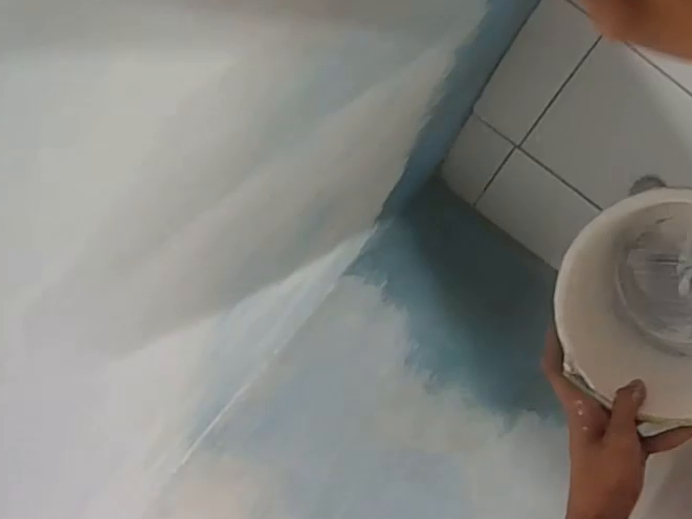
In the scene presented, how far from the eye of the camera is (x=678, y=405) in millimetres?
431

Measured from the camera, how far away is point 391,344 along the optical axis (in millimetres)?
1022

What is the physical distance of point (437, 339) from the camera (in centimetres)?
105.6

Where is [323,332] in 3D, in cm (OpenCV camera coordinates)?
(-3.7, 11.1, 99.4)

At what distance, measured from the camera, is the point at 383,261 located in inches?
43.40

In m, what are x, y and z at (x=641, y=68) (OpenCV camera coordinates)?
(0.460, -0.307, 0.914)

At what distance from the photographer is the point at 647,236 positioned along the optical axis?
528 millimetres

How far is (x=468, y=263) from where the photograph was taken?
1.168 meters

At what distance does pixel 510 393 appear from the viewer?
103.9 centimetres

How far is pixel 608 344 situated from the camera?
0.488m

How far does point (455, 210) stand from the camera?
123.0cm
